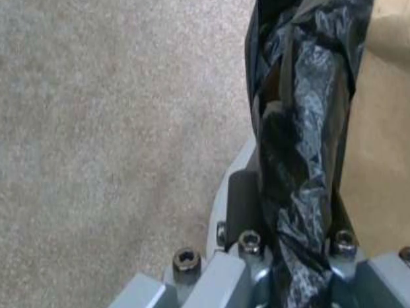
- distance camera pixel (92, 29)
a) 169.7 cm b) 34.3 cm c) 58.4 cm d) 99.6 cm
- b
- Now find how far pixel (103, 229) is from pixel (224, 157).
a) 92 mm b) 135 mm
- b
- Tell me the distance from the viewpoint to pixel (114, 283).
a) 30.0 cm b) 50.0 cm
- a
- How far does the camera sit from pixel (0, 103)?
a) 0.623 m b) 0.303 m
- b
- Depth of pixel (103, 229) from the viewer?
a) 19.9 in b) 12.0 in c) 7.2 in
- b
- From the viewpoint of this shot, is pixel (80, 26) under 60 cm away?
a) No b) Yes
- b
